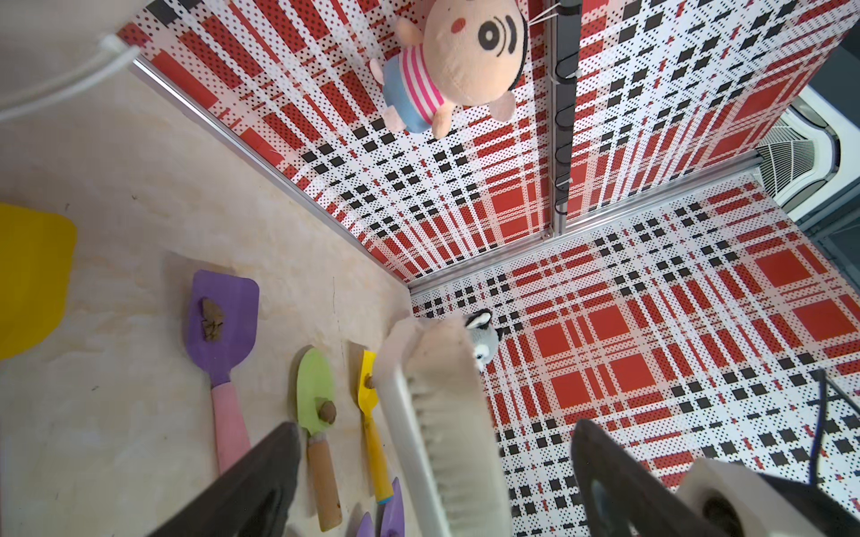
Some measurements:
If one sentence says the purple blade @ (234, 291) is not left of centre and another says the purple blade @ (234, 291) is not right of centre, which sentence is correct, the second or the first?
the second
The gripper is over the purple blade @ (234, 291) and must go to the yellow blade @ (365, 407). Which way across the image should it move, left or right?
right
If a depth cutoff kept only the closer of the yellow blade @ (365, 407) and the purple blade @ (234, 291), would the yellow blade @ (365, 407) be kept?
no
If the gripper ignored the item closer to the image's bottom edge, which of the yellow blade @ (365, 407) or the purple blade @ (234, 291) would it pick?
the purple blade
